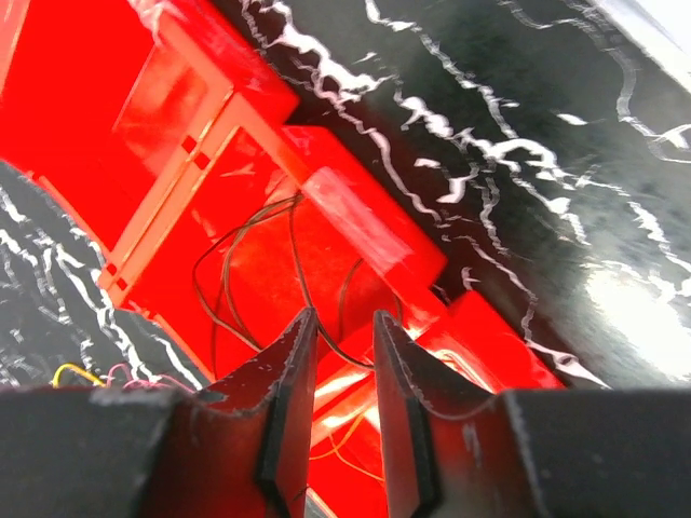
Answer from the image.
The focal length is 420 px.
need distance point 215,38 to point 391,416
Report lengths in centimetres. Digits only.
17.9
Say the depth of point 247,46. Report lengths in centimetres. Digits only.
23.1
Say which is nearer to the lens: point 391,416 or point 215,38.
point 391,416
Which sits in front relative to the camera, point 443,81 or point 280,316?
point 443,81
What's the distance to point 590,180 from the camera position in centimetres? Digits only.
19.5
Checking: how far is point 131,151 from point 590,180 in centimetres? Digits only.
28.5
